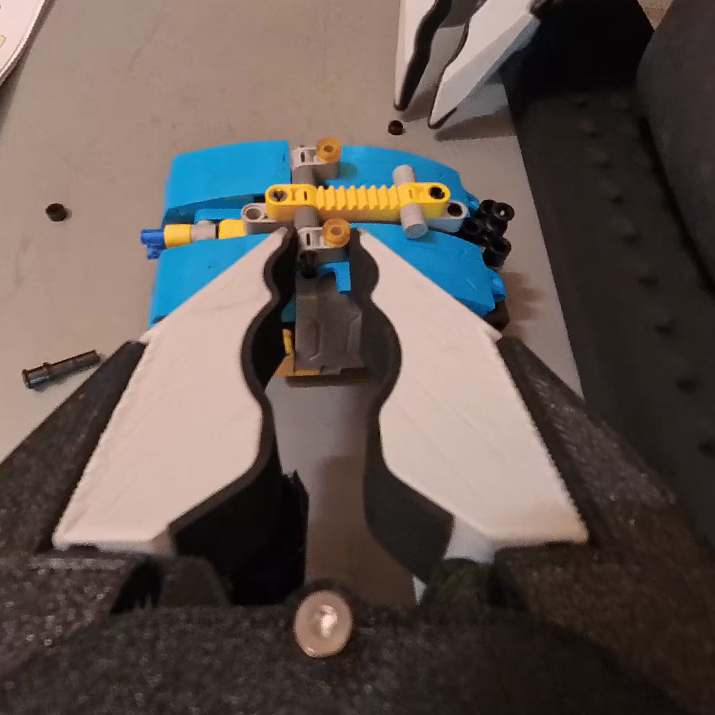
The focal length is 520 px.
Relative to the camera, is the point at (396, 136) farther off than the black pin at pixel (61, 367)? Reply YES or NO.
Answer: YES
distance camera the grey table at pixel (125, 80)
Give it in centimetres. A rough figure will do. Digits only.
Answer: 25
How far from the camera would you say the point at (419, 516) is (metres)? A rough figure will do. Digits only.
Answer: 0.07
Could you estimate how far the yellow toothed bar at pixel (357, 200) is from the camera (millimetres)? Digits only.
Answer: 153
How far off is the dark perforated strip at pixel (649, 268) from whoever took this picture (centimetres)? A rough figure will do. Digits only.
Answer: 21
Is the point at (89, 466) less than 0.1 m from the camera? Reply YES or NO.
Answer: YES
